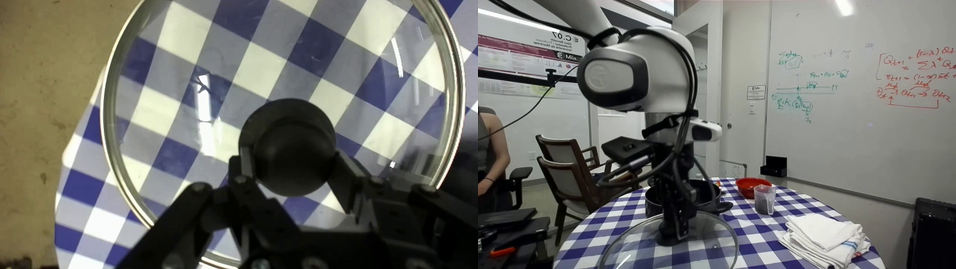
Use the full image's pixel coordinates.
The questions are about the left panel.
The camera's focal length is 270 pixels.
(1) What would you say the width of the dark round knob located at 295,160 is?
[A] 55 millimeters
[B] 94 millimeters
Solution: A
(2) Give the depth of the dark round knob located at 295,160 relative to the camera.
[A] 100 millimeters
[B] 147 millimeters
Solution: B
